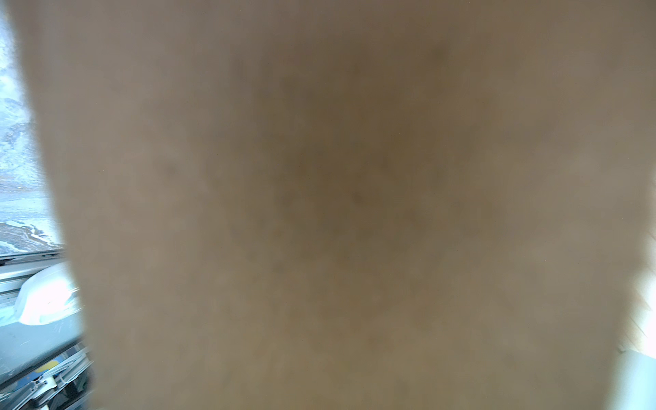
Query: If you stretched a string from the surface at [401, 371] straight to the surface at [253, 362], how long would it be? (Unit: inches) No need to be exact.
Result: 2 in
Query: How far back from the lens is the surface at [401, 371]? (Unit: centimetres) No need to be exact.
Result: 8 cm
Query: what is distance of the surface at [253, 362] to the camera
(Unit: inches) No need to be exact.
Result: 3 in
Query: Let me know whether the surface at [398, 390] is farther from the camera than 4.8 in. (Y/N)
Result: N
